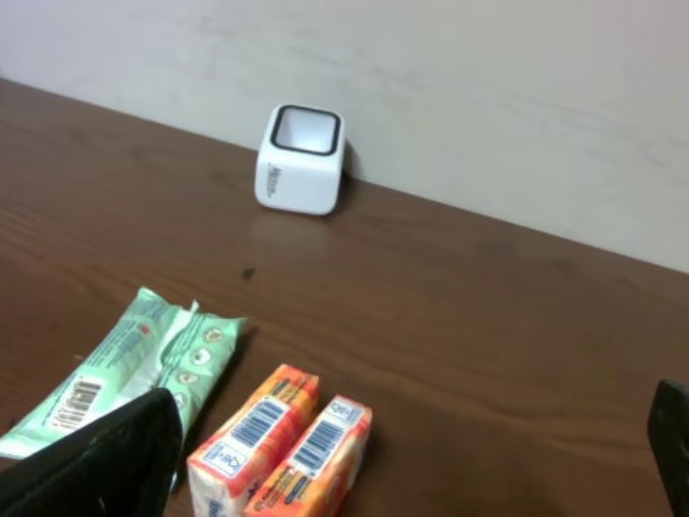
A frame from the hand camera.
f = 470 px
1. To carry the white scanner near (300, 158) over to the green packet near (115, 369), should the arm head toward the left side of the frame?
Yes.
2. Taking horizontal pixel position as a number rising toward the right, does the white scanner near (300, 158) score lower than the green packet near (115, 369)?
No.
